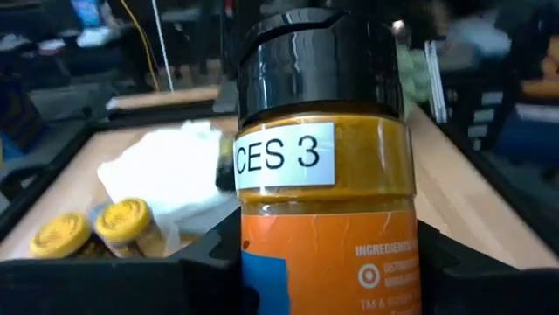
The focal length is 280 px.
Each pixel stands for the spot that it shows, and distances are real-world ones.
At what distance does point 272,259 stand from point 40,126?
334.3 centimetres

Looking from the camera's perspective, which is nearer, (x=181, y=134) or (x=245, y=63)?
(x=245, y=63)

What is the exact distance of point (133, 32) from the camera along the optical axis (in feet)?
6.766

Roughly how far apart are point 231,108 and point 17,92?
2.755 m

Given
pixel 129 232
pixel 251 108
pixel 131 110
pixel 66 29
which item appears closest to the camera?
pixel 251 108

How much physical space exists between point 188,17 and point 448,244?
3.604ft

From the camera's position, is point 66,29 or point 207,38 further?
point 66,29

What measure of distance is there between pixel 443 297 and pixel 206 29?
41.76 inches

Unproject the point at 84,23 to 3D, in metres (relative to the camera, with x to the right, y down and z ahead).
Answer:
(-1.399, -0.971, 1.977)

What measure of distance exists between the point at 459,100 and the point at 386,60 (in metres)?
0.698

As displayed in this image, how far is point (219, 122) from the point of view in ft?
2.048

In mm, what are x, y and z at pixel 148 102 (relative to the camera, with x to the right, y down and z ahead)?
(-356, -154, 747)

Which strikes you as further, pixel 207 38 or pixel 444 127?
pixel 207 38

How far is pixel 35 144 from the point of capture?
2.436 m

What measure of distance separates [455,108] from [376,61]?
27.83 inches

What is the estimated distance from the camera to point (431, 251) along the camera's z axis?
6.4 cm

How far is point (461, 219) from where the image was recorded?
0.364 m

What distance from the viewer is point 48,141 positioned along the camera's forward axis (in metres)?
2.482

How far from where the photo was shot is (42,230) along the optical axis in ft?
0.893

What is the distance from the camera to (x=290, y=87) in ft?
0.185

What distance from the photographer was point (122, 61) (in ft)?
6.581

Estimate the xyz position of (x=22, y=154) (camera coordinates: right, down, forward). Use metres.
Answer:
(-2.148, -0.053, 2.312)

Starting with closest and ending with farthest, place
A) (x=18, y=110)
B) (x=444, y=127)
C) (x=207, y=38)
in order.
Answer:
(x=444, y=127) → (x=207, y=38) → (x=18, y=110)
